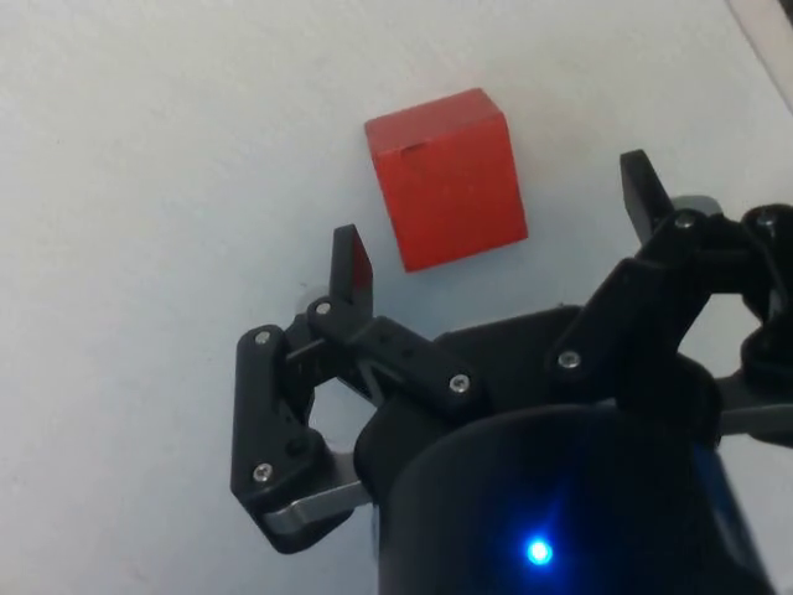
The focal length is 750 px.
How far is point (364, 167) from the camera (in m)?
0.320
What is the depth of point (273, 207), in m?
0.323
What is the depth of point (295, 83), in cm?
30.1
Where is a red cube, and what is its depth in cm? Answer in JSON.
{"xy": [446, 176], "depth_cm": 27.5}
